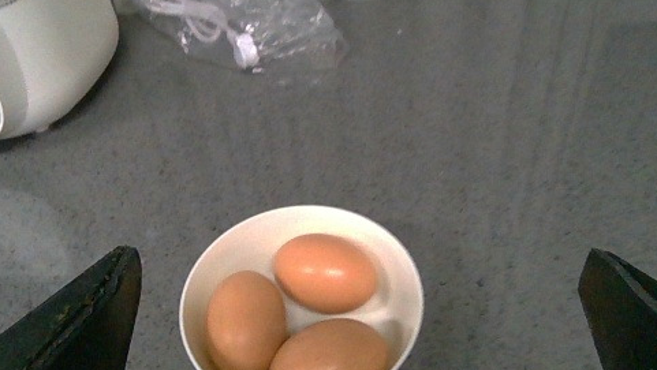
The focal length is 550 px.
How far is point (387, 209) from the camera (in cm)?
36.3
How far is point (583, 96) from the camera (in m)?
0.446
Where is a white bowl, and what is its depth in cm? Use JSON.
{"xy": [247, 246], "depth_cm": 29.7}
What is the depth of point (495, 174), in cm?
38.2
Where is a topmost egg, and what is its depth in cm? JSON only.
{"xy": [324, 272], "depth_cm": 27.9}
